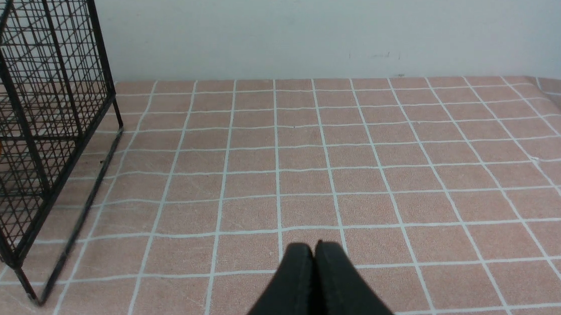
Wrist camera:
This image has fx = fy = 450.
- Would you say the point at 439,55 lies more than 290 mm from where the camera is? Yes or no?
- Yes
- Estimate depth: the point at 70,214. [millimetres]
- 395 mm
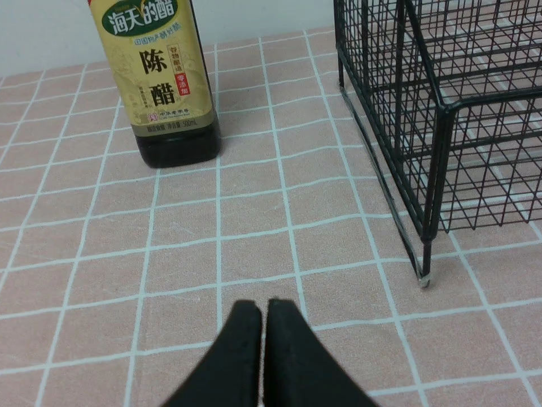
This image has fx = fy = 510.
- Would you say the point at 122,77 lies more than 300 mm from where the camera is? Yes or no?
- Yes
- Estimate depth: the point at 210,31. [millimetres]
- 568 mm
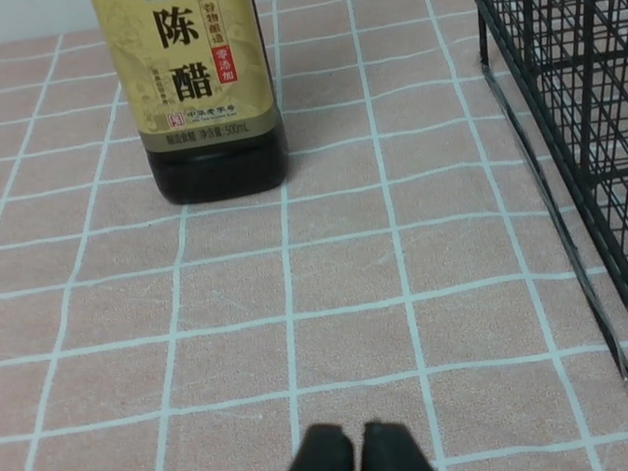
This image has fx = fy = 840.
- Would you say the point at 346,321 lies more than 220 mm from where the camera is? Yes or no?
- Yes
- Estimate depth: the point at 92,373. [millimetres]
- 333 mm
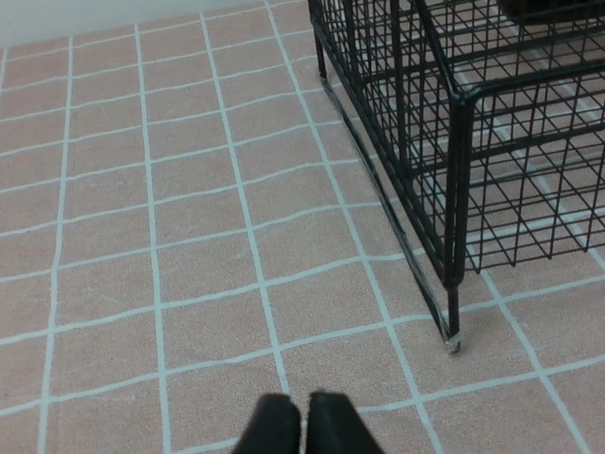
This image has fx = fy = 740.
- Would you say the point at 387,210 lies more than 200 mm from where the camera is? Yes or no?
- Yes
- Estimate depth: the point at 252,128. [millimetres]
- 442 mm
